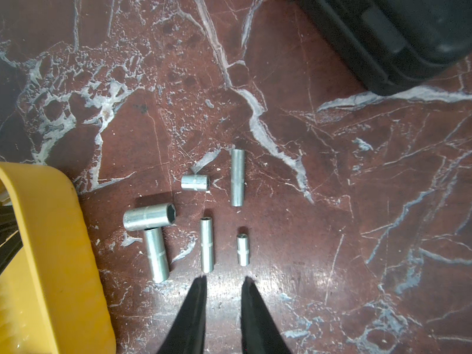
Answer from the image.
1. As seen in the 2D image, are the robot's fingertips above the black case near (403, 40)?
No.
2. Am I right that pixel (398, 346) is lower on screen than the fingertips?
Yes.
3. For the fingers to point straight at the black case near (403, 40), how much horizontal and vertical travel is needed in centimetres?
Jog 9.7 cm right and 10.0 cm up.
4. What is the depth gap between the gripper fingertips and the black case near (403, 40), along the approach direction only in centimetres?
6.4 cm along the approach axis.
